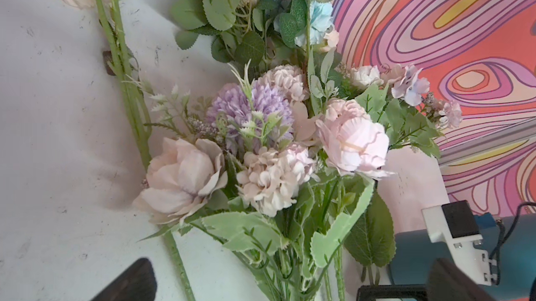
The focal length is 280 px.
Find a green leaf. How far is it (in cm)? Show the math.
Pixel: (186, 10)
Edge pixels: (173, 17), (203, 8)
Apparent size = √((203 − 173)² + (17 − 8)²) = 31 px
True size ≈ 2.8 cm
Depth = focal length × true size ÷ apparent size = 280 × 2.8 ÷ 31 = 25.3 cm
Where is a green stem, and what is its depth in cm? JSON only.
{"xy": [329, 295], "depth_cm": 29.9}
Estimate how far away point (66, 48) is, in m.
0.206
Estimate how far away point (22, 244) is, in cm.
15.2
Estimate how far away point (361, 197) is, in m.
0.184
